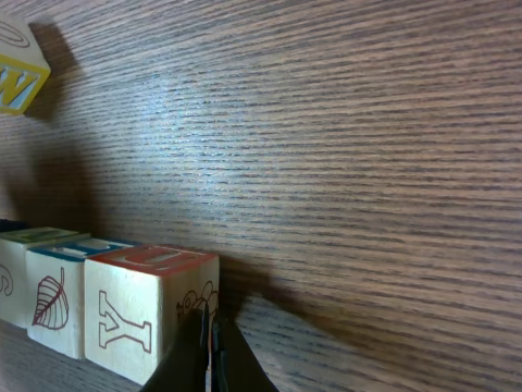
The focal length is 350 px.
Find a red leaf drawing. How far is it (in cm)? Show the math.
Position in the image: (51, 316)
Edges: (50, 277), (50, 329)
Size in the image = 329 - 277 = 52 px
Actual size ~ 1.6 cm
Depth = focal length * actual size / size in the image = 350 * 1.6 / 52 = 10.8 cm
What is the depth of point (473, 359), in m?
0.08
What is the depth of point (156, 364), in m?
0.09
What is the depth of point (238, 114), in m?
0.11
